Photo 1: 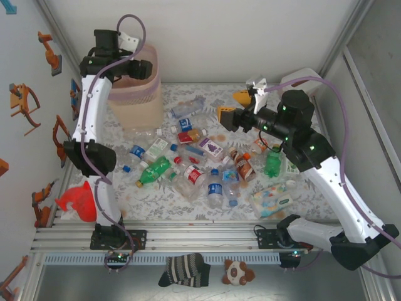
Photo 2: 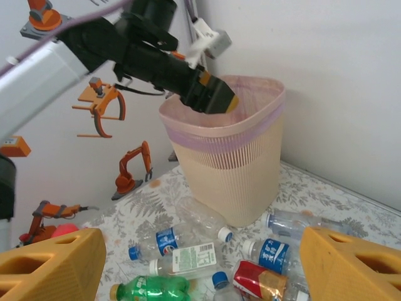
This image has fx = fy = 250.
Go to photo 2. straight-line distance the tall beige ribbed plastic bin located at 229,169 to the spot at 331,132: 13.4 inches
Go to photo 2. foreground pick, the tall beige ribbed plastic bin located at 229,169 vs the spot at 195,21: the spot at 195,21
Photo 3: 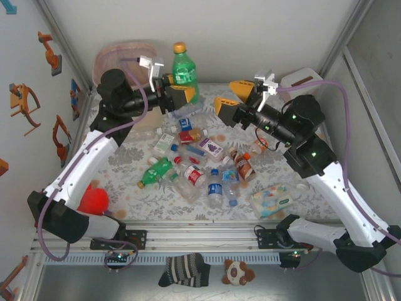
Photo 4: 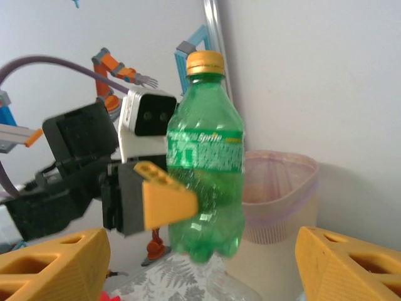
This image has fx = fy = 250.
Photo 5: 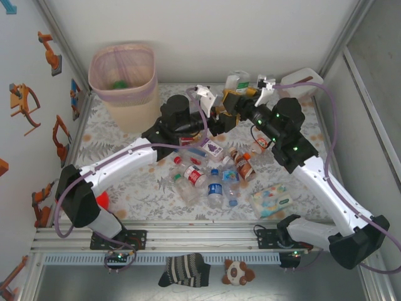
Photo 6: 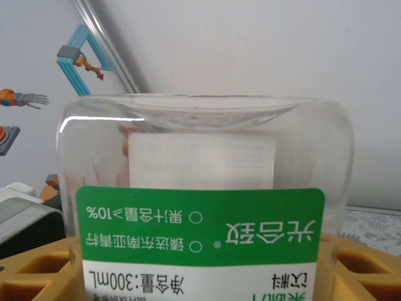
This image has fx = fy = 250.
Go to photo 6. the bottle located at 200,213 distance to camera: 2.1 inches
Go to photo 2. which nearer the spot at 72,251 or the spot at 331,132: the spot at 72,251
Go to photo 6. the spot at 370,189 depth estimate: 22.9 inches
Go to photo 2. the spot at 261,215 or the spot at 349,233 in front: the spot at 349,233
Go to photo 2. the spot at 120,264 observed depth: 23.3 inches
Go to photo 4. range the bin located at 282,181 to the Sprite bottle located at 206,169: 21.8 inches
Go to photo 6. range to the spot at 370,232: 20.2 inches
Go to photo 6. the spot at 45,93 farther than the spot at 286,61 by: 5.2 inches
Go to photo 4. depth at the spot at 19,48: 22.4 inches
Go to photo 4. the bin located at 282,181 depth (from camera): 26.8 inches
